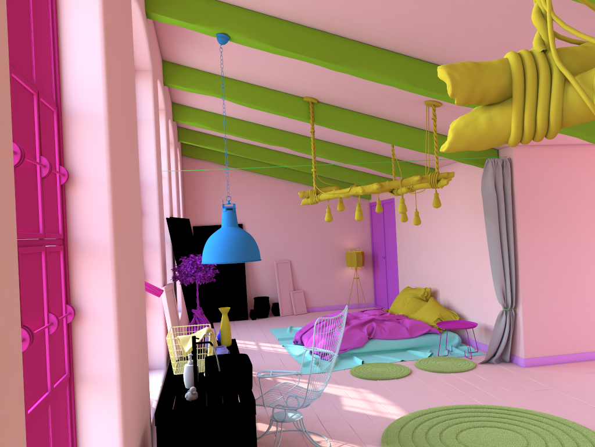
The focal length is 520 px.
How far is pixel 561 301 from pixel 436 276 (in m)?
2.59

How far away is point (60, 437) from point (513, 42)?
4104 mm

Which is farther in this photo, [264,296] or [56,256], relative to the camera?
[264,296]

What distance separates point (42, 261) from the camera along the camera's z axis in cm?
194

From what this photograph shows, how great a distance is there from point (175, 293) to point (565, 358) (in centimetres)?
529

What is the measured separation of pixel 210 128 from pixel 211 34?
3926mm

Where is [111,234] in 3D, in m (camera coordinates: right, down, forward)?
(-0.83, 0.02, 2.31)

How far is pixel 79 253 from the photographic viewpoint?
2283mm

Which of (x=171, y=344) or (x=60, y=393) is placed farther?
(x=171, y=344)

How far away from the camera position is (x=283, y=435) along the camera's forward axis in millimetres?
4919

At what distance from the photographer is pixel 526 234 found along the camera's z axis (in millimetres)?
6845

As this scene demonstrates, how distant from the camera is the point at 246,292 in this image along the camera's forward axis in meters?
11.8

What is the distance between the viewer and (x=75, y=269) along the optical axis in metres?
2.28

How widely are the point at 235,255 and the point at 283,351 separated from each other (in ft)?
14.7

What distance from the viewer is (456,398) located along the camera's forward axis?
18.8 feet

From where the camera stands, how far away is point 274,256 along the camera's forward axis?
12.3 metres

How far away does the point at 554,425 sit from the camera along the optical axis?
185 inches

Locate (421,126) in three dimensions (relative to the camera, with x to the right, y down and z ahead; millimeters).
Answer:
(1641, -1366, 6814)

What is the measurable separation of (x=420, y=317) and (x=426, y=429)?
3993 mm

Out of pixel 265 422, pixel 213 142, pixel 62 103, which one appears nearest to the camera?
pixel 62 103

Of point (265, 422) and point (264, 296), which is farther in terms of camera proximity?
point (264, 296)

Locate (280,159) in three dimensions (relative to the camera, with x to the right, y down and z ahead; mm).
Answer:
(-337, -1426, 10476)

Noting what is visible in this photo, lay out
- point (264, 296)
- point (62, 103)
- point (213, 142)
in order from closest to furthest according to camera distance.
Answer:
point (62, 103)
point (213, 142)
point (264, 296)
